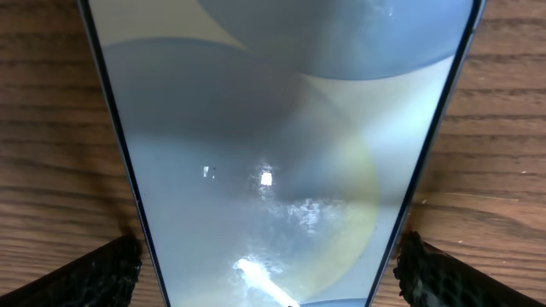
- What is the phone's position relative to the fingertips, in the tool frame? In metres, please. Use signs: + is right and down and forward.
= (0.002, -0.056, -0.008)
